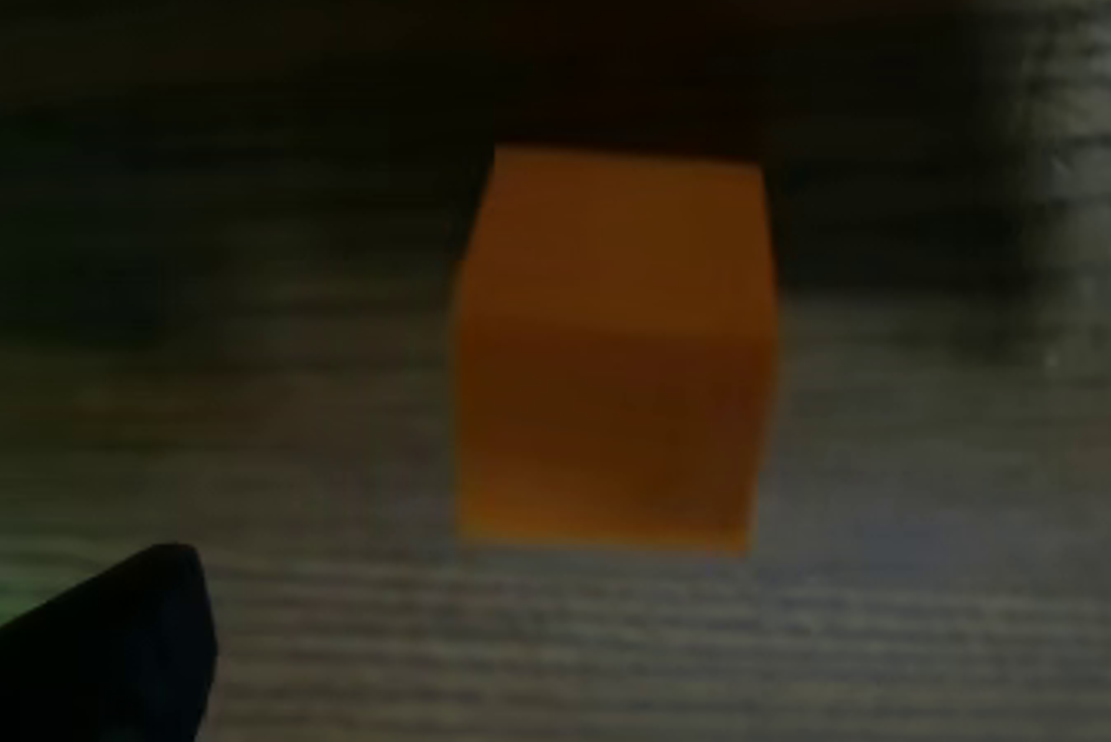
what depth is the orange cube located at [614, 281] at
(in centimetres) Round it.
approximately 9 cm

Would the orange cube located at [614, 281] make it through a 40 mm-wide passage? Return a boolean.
true

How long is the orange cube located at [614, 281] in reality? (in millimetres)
approximately 35 mm

